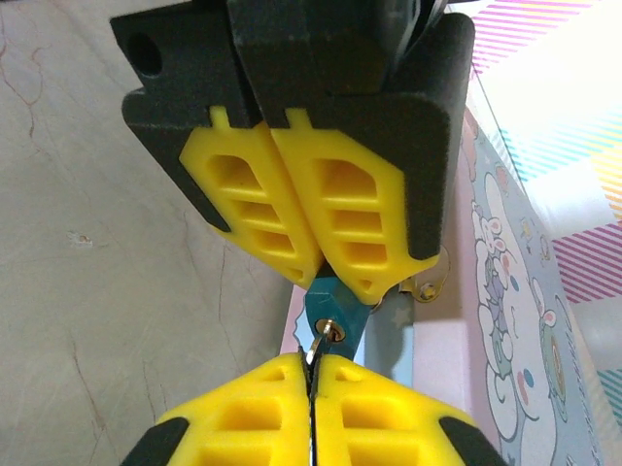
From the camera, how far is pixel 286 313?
0.17m

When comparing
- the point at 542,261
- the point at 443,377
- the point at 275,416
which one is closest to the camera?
the point at 275,416

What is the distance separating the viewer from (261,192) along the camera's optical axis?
69mm

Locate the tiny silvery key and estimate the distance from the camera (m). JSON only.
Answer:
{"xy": [319, 345], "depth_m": 0.092}

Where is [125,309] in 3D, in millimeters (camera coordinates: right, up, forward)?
(-59, -25, 124)

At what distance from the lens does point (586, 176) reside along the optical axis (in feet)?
1.58

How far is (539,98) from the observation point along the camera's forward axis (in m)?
0.51

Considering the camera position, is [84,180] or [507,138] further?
[507,138]

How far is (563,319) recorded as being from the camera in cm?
18.4

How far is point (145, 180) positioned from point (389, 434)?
0.12m

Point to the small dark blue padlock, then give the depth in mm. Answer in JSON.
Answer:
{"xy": [337, 309], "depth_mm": 90}

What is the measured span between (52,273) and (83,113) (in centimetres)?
6.0

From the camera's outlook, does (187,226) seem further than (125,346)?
Yes

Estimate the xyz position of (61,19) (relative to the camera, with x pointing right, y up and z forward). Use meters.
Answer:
(-0.092, 0.081, 0.142)

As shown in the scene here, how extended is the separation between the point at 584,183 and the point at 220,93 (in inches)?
22.41

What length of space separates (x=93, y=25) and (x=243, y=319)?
0.432ft

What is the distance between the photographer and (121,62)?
0.15 m

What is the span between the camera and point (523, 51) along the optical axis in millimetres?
522

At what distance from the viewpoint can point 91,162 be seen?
0.13 m
